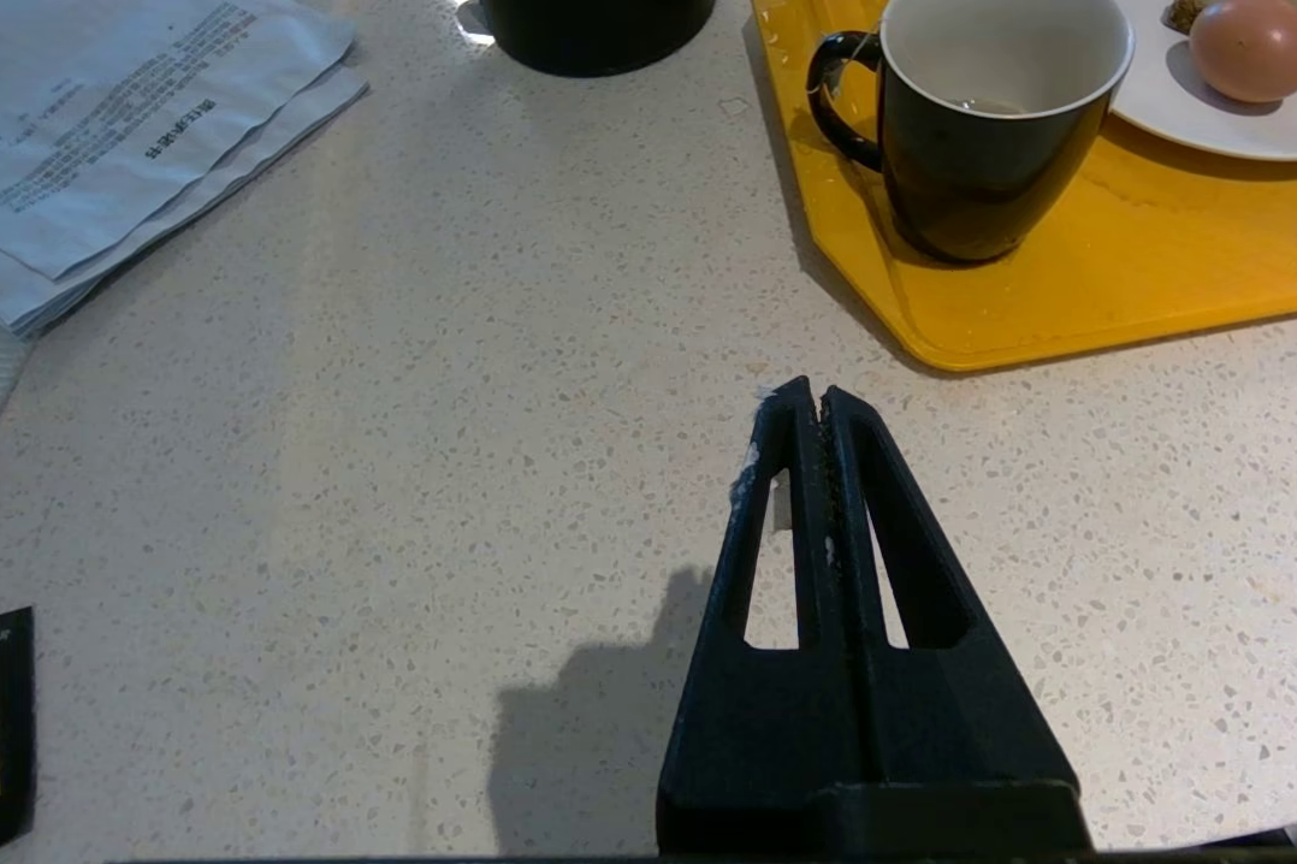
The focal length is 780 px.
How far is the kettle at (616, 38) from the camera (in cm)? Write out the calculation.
Physical span ≈ 11.0 cm
Opposite edges: (495, 38), (690, 38)
Apparent span = 690 − 495 = 195 px
Distance = focal length × physical span / apparent span = 780 × 11.0 / 195 = 44.0 cm
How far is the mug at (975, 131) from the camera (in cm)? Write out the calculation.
Physical span ≈ 11.7 cm
Opposite edges: (822, 131), (1097, 131)
Apparent span = 1097 − 822 = 275 px
Distance = focal length × physical span / apparent span = 780 × 11.7 / 275 = 33.2 cm
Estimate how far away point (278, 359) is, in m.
0.36
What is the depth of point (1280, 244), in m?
0.36
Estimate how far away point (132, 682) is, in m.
0.30
